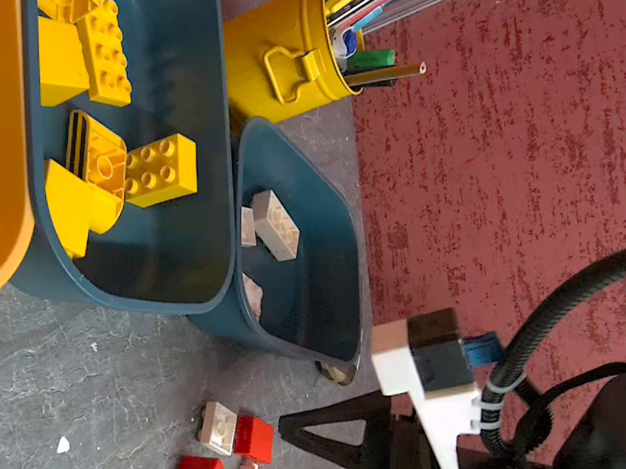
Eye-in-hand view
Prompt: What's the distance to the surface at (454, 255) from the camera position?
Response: Maybe 856 millimetres.

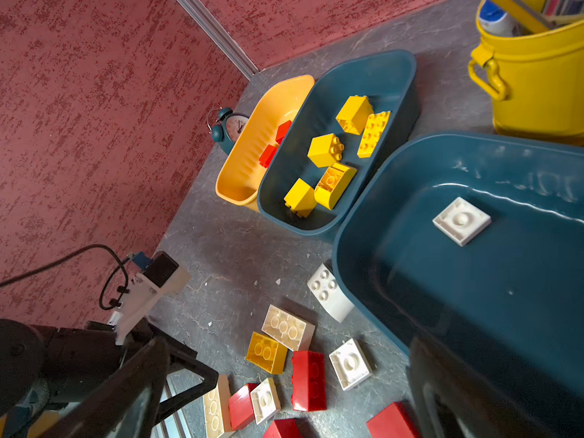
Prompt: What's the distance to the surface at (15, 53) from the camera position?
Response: Maybe 503 millimetres.

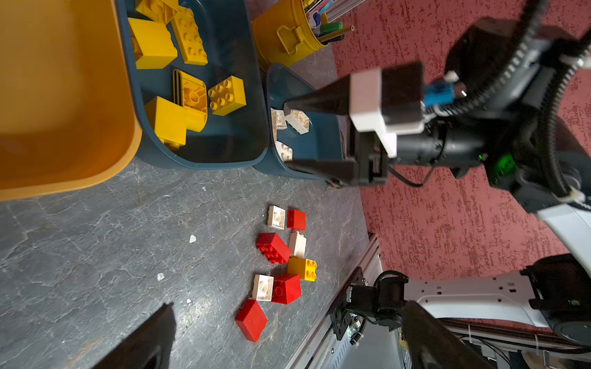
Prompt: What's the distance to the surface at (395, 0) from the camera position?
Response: Maybe 691 millimetres.

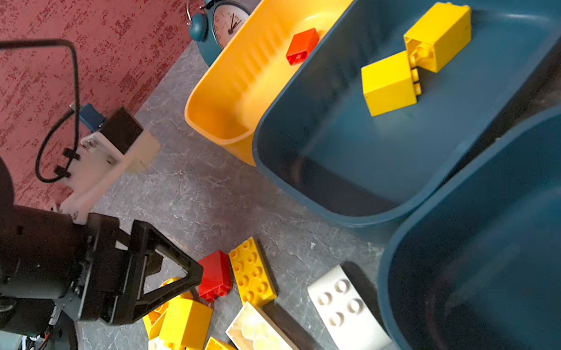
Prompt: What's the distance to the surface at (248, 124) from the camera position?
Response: Maybe 424 millimetres.

